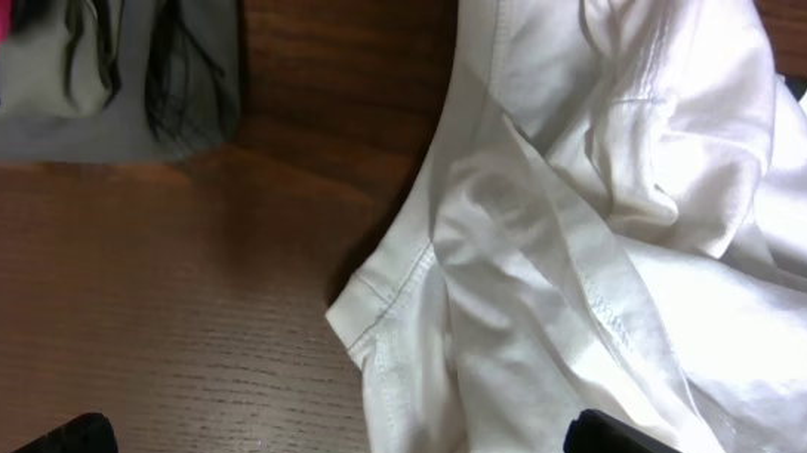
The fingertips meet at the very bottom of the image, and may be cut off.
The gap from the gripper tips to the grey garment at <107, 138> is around 0.132 meters.
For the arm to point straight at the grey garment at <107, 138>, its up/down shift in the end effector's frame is 0.039 meters up.
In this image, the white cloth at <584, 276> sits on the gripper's right.
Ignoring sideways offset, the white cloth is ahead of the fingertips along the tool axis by 0.072 meters.
